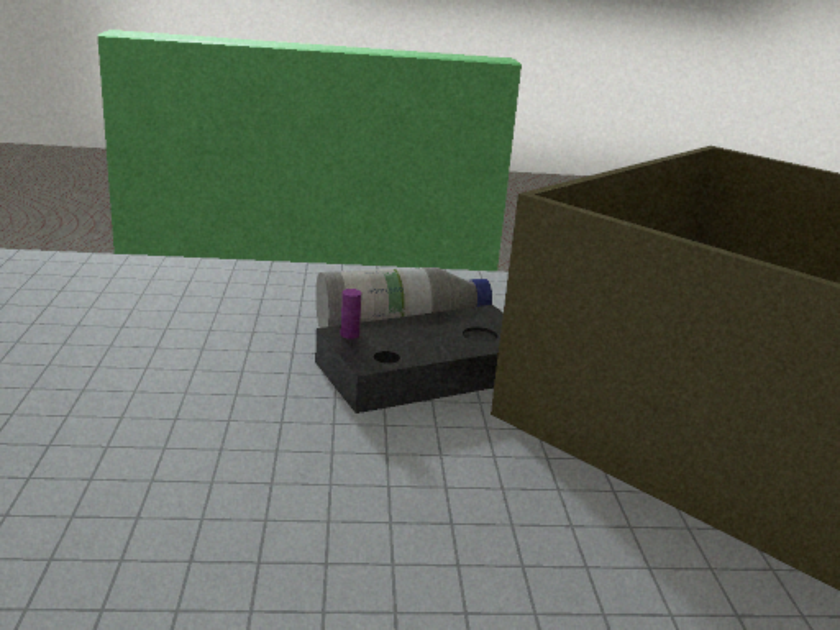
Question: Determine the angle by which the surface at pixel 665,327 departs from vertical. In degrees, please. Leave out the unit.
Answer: 0

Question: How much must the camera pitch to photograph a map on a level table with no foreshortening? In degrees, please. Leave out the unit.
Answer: 66

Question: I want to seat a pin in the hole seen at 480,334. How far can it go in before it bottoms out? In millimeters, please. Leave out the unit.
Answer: 3

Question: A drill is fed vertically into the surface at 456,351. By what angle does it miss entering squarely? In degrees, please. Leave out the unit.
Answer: 2

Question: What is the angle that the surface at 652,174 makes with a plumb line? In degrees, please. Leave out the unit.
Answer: 1

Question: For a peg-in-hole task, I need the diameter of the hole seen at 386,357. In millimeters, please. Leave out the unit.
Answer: 19

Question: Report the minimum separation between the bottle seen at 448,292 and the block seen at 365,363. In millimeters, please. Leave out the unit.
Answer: 5

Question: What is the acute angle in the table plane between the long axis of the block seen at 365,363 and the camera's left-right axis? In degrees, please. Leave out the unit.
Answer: 27

